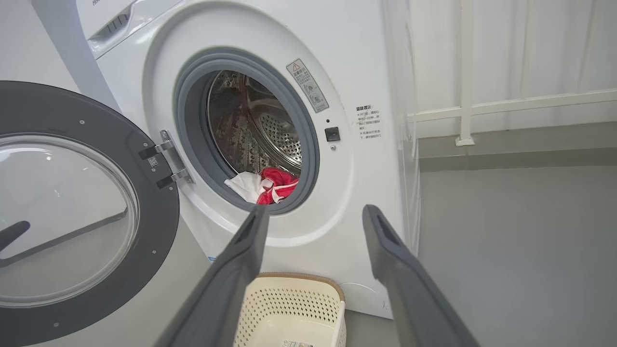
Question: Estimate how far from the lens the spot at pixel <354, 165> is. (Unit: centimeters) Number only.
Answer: 34.7

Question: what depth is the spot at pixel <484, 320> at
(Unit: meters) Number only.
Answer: 0.452

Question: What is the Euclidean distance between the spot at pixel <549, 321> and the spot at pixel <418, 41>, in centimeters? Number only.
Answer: 81.8

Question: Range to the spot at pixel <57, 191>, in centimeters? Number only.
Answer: 36.8

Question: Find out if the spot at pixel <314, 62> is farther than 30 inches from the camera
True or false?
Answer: False

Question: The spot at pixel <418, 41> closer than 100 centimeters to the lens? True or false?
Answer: True

